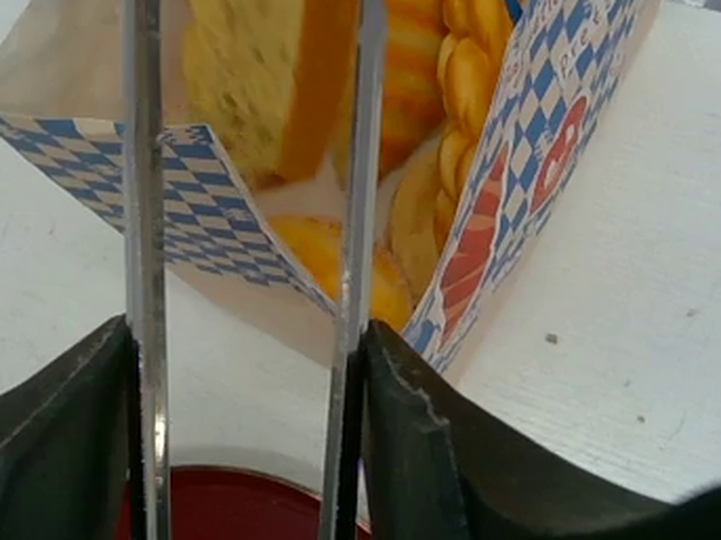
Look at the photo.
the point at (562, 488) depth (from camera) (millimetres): 78
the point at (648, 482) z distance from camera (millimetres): 438
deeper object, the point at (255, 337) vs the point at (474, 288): point at (255, 337)
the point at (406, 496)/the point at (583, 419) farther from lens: point at (583, 419)
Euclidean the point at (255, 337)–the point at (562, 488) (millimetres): 411
